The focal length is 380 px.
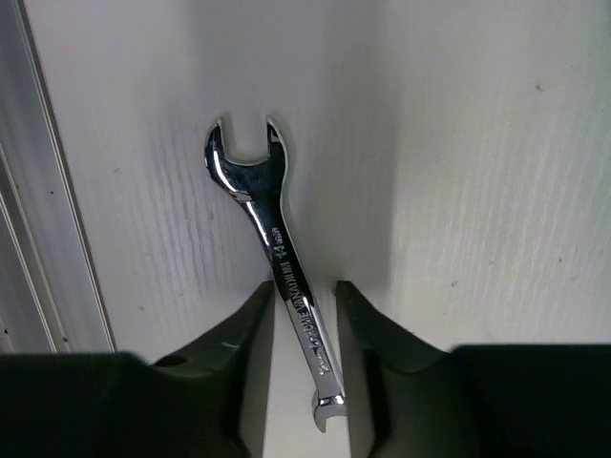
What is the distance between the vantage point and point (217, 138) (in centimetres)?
12.5

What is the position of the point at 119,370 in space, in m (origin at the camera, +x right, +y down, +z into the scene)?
(-0.017, 0.012, 0.033)

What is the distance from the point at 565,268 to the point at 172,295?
155mm

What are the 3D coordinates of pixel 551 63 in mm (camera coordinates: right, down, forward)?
(75, -53, 116)

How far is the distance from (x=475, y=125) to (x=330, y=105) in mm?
49

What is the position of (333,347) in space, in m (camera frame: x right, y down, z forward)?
(0.010, 0.050, 0.160)

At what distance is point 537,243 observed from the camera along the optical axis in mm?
140

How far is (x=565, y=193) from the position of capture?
13.2 centimetres

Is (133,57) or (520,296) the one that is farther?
(520,296)

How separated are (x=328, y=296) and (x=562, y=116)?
103 millimetres

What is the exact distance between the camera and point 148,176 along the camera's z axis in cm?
13.2

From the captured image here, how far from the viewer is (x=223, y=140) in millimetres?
126

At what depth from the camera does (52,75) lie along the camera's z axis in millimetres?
119

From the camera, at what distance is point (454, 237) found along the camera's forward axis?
13.9 centimetres

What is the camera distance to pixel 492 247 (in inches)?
5.55

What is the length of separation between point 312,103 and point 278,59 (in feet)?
0.056

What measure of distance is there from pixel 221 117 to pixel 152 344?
0.335ft

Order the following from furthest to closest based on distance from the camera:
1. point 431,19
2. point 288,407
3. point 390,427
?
point 288,407, point 431,19, point 390,427

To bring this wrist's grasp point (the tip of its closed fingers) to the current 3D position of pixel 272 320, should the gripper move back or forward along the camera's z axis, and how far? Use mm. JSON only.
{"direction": "back", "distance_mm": 25}

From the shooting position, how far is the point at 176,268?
0.146 metres

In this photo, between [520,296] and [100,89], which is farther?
[520,296]

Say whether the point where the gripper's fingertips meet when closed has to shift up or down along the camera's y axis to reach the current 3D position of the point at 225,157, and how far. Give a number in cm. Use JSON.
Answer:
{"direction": "up", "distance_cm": 4.8}

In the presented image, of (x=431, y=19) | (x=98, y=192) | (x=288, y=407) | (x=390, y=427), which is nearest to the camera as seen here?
(x=390, y=427)

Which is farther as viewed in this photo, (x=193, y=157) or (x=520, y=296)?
(x=520, y=296)

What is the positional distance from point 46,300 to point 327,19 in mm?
153

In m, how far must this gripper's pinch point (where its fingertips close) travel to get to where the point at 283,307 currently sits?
0.011

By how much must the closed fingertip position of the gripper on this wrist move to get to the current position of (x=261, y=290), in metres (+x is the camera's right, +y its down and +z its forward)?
(-0.015, -0.003, -0.016)
